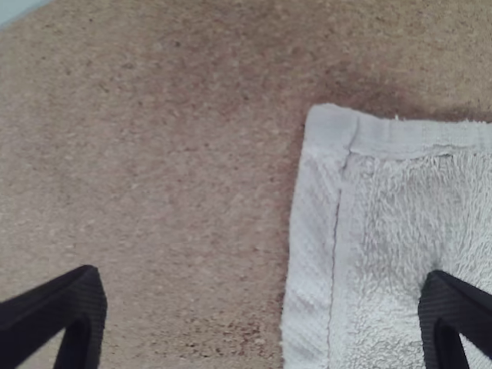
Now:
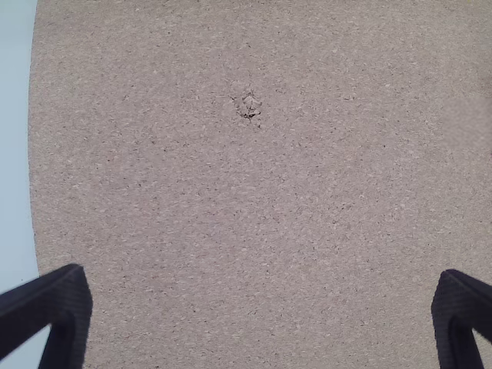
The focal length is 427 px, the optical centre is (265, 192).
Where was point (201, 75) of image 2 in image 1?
out of view
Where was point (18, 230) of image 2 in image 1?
out of view
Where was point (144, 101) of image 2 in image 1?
out of view
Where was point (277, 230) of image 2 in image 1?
out of view
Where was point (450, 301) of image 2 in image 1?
on the gripper
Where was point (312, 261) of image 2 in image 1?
out of view
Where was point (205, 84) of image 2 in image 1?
out of view
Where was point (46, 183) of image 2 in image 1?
out of view
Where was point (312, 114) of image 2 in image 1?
out of view
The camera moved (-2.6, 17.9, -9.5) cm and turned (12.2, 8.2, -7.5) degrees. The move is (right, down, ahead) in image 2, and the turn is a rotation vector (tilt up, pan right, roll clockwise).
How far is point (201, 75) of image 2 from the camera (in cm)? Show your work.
Match in image 1: out of view, so can't triangulate
Depth by eye ≈ 20.1 cm
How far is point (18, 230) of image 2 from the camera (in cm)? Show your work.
Match in image 1: out of view, so can't triangulate
Depth by eye ≈ 19.3 cm
